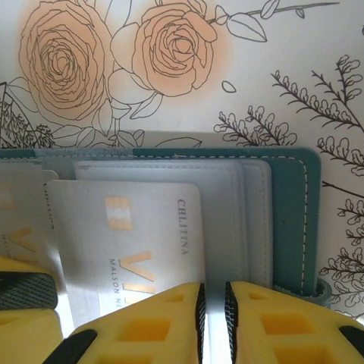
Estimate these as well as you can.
Euclidean distance to the silver card seen at 137,228 from fingertips: 3.3 cm
the card holder seen at 287,205 lateral position vs fingertips: right: 2.0 cm
Camera frame vertical offset sign from the tool axis for the card holder seen at 287,205: up
